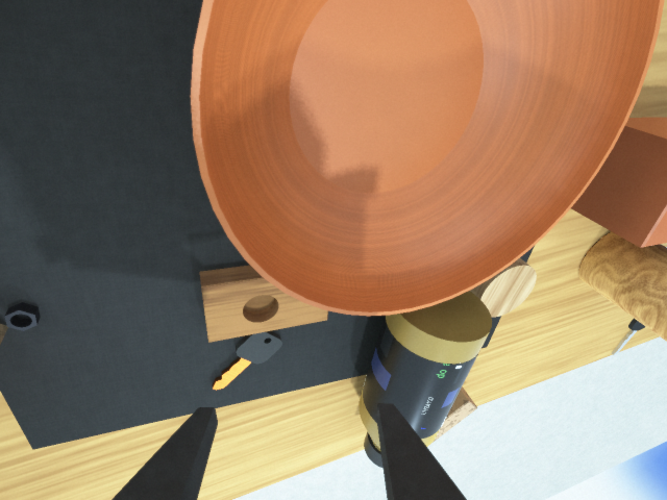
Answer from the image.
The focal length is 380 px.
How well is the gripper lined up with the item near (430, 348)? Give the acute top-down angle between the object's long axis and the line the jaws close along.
approx. 80°
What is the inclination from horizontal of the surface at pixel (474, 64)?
approx. 0°
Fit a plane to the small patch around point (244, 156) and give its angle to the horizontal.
approx. 45°
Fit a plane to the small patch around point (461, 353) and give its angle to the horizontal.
approx. 6°
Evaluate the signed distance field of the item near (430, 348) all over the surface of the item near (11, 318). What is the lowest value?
approx. 6 inches
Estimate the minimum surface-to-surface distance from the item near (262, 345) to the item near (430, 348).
approx. 2 inches
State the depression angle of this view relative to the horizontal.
approx. 50°
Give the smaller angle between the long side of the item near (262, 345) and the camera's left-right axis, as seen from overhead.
approx. 40°
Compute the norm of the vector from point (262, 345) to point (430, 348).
approx. 3 inches
